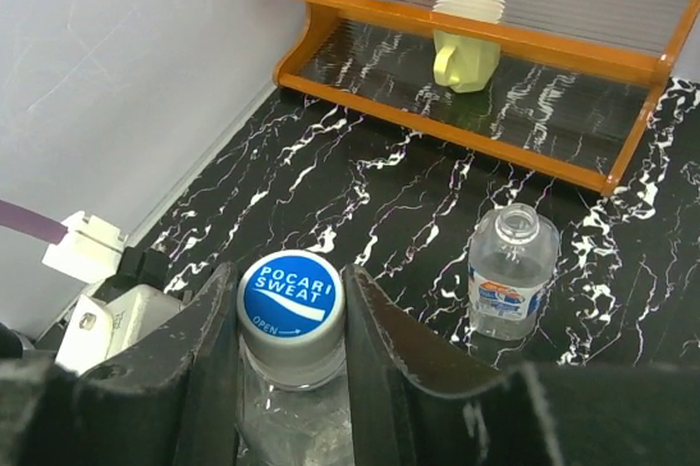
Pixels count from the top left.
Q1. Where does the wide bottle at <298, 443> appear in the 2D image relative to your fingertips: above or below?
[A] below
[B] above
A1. A

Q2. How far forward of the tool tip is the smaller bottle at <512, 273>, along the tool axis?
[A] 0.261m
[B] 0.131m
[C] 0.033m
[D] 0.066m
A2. B

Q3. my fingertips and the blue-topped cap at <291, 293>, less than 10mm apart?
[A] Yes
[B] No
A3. B

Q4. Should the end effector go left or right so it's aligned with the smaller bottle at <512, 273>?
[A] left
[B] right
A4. B

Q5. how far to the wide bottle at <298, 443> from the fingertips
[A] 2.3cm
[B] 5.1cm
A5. B

